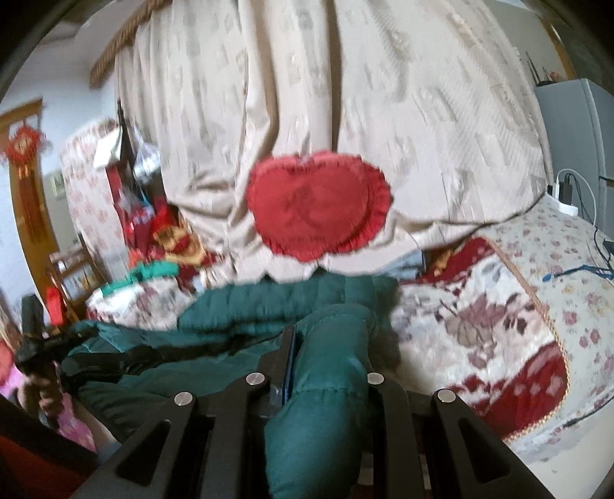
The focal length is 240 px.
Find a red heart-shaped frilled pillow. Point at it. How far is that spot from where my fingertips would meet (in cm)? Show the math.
Where the fingertips would meet: pixel (311, 337), depth ≈ 12.9 cm
Red heart-shaped frilled pillow: pixel (322, 203), depth ≈ 64.4 cm
Ahead = object depth - fingertip depth = 64.4 - 12.9 = 51.5 cm
Right of the fingertips ≈ 3.7 cm
Down from the fingertips ≈ -22.8 cm
Total distance = √(ahead² + right² + down²) = √(51.5² + 3.7² + (-22.8)²) = 56.4 cm
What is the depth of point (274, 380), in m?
0.083
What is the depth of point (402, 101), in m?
0.611
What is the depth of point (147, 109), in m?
1.030
